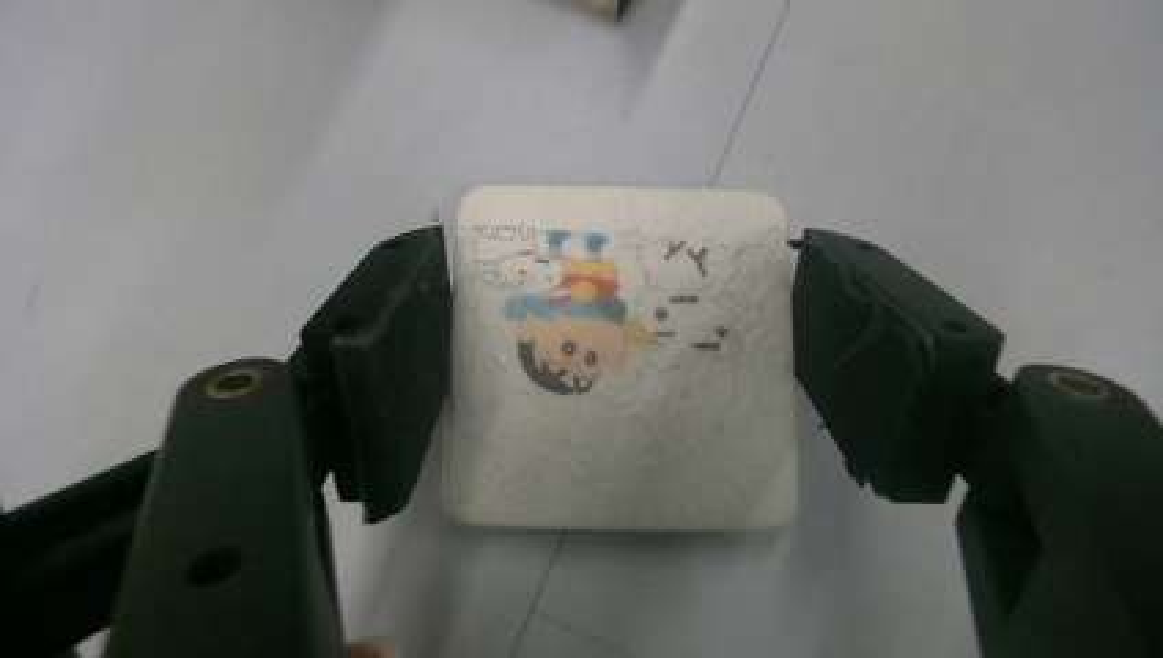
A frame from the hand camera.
Estimate the white square eraser's real width, not how big it looks in the image.
51mm.
